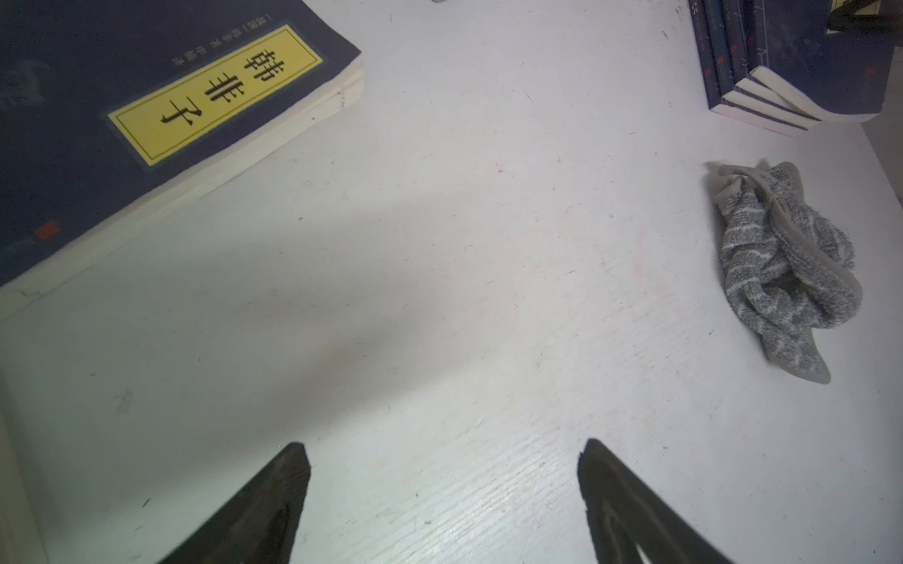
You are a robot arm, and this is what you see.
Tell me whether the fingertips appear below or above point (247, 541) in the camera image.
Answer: above
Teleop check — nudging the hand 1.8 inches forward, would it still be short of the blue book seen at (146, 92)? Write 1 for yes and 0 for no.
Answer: 1
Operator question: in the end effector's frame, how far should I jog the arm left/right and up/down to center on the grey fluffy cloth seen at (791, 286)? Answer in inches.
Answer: right 10, then down 1
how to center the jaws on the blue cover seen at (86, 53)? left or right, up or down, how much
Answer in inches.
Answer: left 6, then up 4
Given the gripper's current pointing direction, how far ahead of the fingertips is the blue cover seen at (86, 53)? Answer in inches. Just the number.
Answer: 4
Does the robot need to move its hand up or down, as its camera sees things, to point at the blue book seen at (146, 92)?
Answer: up
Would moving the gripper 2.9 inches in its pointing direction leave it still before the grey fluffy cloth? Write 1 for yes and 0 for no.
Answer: 1
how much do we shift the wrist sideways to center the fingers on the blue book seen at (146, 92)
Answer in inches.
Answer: left 5
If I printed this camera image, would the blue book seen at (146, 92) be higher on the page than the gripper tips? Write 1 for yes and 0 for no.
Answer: 1
